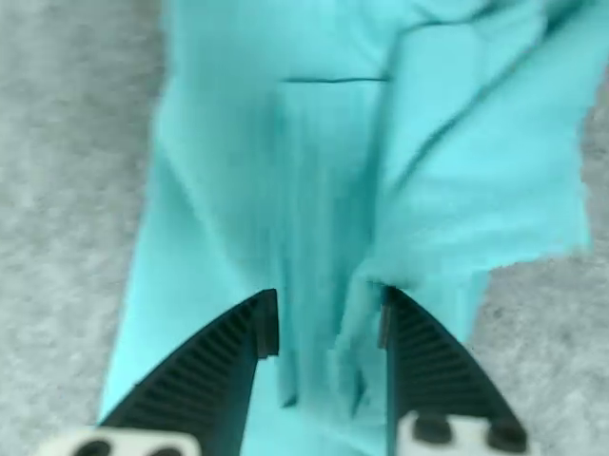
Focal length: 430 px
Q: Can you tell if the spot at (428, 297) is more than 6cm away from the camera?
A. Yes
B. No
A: A
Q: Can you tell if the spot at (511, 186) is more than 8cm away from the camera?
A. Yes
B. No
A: A
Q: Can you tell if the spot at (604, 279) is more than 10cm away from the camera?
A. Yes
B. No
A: A
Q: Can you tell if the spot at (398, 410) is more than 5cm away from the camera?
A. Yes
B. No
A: A
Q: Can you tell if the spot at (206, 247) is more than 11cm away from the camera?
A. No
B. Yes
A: B
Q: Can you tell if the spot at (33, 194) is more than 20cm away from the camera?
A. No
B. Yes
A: A
